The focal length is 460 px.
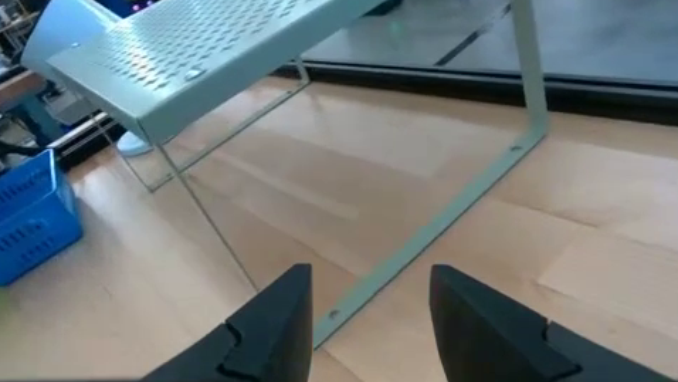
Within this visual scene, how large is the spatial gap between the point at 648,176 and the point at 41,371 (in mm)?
413

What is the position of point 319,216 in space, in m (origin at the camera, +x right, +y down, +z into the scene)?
(-0.015, 0.019, 0.345)

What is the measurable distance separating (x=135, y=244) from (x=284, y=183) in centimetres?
14.6

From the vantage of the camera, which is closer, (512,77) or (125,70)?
(125,70)

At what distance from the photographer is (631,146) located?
28.8 centimetres

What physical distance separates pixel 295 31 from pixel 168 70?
6.0 cm

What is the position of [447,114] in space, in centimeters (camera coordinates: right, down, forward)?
(9.2, -6.5, 39.7)

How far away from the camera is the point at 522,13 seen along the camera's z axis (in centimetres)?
28.0

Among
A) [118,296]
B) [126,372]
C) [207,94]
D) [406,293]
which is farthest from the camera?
[118,296]

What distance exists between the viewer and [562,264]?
0.237 metres

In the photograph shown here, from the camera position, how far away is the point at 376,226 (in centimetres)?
31.4

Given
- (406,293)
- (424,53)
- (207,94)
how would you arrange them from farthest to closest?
(424,53) → (406,293) → (207,94)

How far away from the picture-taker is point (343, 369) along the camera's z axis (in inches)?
9.17

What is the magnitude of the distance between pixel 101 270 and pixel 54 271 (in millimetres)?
64

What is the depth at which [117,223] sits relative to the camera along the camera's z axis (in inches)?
17.93

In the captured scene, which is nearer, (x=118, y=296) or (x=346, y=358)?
(x=346, y=358)

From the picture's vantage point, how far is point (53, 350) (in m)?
0.330

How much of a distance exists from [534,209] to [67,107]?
3.056 meters

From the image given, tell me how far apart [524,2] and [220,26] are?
6.97 inches

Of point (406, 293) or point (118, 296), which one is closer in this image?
point (406, 293)

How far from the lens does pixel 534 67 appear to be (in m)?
0.299

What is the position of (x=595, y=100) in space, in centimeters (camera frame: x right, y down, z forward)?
(17.8, -6.3, 32.3)

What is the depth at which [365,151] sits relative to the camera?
398 millimetres
